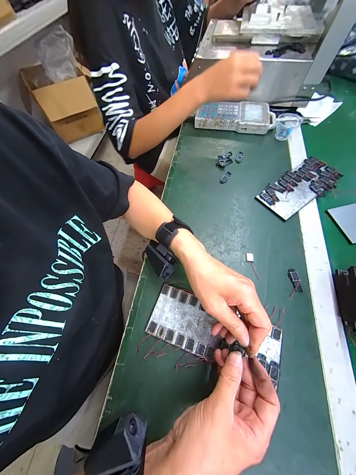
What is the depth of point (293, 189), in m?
0.372
